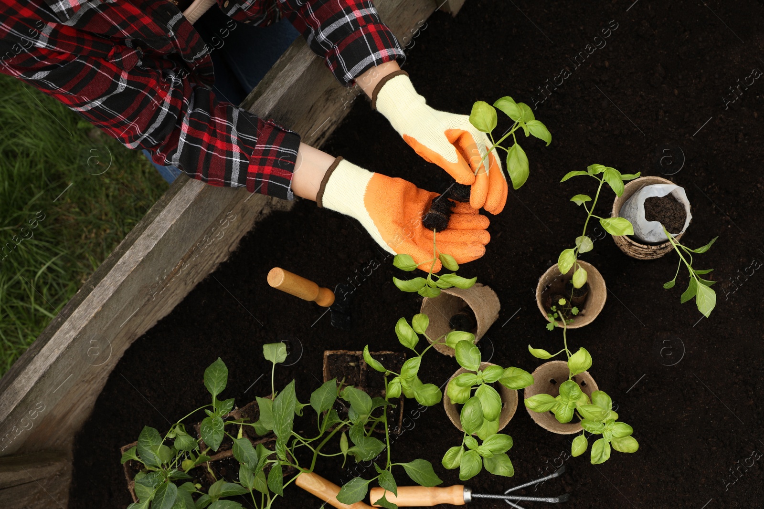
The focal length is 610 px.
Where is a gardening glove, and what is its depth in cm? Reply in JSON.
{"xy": [402, 215], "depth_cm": 65.6}
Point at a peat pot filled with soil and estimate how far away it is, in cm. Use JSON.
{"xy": [651, 216], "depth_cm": 69.8}
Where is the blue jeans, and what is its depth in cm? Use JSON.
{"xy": [236, 58], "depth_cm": 80.5}
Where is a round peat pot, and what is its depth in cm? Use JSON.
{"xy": [630, 242], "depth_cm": 69.8}
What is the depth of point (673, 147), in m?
0.765
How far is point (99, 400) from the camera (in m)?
0.841
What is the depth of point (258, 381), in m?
0.822
